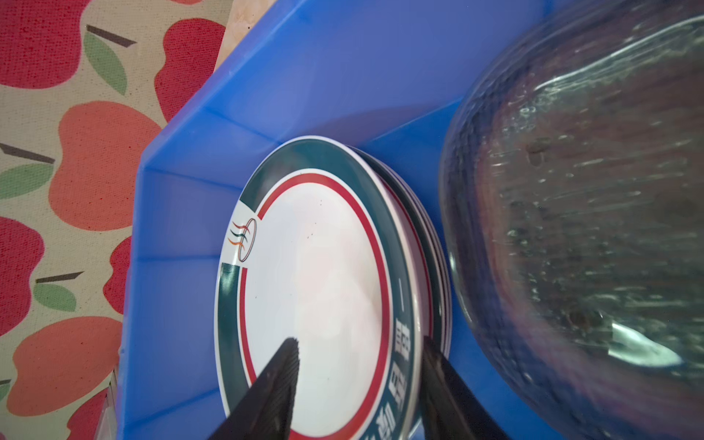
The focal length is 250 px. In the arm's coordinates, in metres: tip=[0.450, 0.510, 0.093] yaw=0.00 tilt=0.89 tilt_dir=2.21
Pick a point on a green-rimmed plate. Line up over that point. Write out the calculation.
Green-rimmed plate: at (319, 278)
Going straight down, the gripper lands at: (381, 336)
Offset right in the picture ≈ -0.052 m
Offset up in the picture ≈ 0.022 m
Picture right, in the arm's axes = (cos(yaw), sin(yaw)) = (cos(0.00), sin(0.00)) = (1.000, 0.000)
Picture up, in the arm's axes = (-sin(yaw), cos(yaw)) = (0.000, 1.000)
Move = offset right × picture right + offset up × picture up = -0.052 × (1.000, 0.000) + 0.022 × (0.000, 1.000) = (-0.052, 0.022) m
Target = tip + move = (0.450, 0.510) + (-0.052, 0.022) = (0.398, 0.532) m
Distance to move = √((-0.052)² + 0.022²) = 0.056 m
Lined up before the move (within 0.02 m)? 0.056 ≥ 0.02, so no
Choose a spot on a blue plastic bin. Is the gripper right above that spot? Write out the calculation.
Blue plastic bin: at (363, 72)
Going straight down, the gripper lands at: (381, 336)
Offset right in the picture ≈ 0.005 m (measured in the arm's xy plane; from this camera angle, the point appears left of the landing spot)
Offset up in the picture ≈ 0.114 m
Picture right, in the arm's axes = (cos(yaw), sin(yaw)) = (cos(0.00), sin(0.00)) = (1.000, 0.000)
Picture up, in the arm's axes = (-sin(yaw), cos(yaw)) = (0.000, 1.000)
Move = offset right × picture right + offset up × picture up = 0.005 × (1.000, 0.000) + 0.114 × (0.000, 1.000) = (0.005, 0.114) m
Target = tip + move = (0.450, 0.510) + (0.005, 0.114) = (0.455, 0.624) m
Distance to move = √(0.005² + 0.114²) = 0.114 m
Lined up (within 0.02 m)? 0.114 ≥ 0.02, so no
